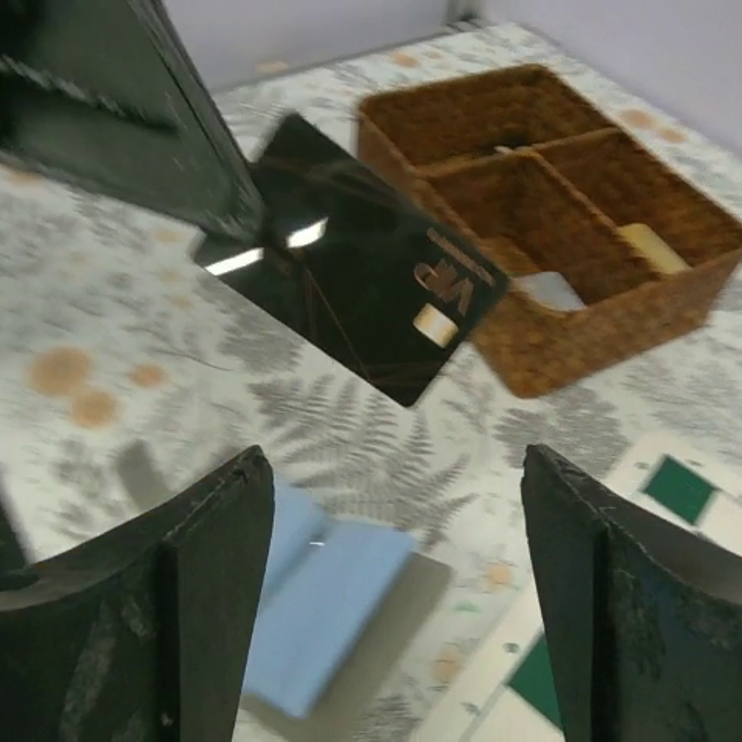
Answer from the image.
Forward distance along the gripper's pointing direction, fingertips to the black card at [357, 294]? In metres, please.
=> approx. 0.066 metres
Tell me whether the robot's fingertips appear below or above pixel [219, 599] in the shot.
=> above
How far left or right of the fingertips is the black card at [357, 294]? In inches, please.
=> 0.5 inches left
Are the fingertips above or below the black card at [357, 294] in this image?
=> below
